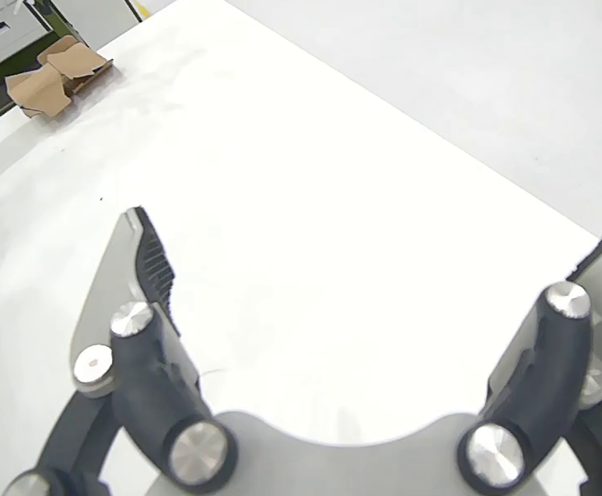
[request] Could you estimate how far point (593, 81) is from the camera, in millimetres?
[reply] 1002 millimetres
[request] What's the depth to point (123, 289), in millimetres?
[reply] 98 millimetres
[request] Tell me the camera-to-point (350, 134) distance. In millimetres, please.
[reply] 414 millimetres
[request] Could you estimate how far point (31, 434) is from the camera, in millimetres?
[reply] 400 millimetres
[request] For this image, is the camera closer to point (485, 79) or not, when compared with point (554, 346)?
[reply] No
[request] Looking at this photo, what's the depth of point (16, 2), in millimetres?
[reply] 1385 millimetres
